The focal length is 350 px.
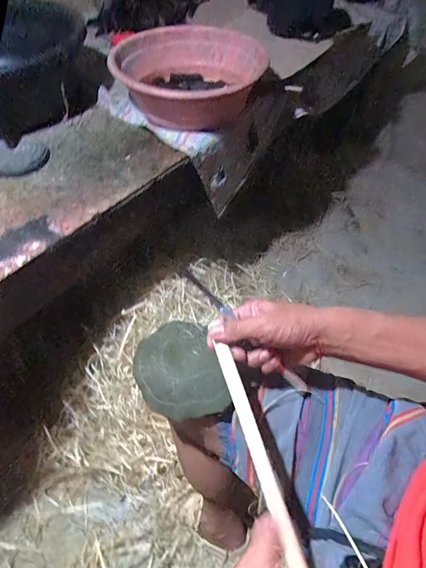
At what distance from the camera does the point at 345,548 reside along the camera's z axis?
34.6 centimetres

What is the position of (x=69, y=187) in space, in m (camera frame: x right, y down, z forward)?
(-0.256, -0.171, 0.621)

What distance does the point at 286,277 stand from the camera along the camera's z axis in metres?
1.204

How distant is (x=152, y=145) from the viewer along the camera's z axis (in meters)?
0.688

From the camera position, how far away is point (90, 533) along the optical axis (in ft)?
2.429

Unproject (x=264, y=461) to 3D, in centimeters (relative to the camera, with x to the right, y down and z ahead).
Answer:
(5.2, 18.0, 35.2)

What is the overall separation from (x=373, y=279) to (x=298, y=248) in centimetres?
28.2

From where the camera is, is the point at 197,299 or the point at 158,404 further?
the point at 197,299

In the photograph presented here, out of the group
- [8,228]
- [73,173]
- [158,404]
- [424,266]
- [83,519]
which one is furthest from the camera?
[424,266]

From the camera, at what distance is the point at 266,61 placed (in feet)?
2.303

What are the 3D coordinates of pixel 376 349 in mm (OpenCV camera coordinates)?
(169, 68, 361)

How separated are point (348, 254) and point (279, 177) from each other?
39.6 cm

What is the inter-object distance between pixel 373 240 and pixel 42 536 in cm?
150.7

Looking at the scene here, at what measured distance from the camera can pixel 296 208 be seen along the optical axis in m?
1.404

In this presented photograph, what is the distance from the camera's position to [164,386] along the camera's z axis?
1.481 feet

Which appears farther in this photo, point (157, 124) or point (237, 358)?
point (157, 124)

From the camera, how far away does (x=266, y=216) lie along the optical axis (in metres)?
1.415

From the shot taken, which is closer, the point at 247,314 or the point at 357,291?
the point at 247,314

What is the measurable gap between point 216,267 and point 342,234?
724 millimetres

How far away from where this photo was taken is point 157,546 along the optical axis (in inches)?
27.91

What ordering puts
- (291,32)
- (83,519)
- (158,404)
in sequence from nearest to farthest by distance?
(158,404) < (83,519) < (291,32)

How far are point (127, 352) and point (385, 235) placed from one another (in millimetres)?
1326

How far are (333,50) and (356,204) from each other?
756 mm
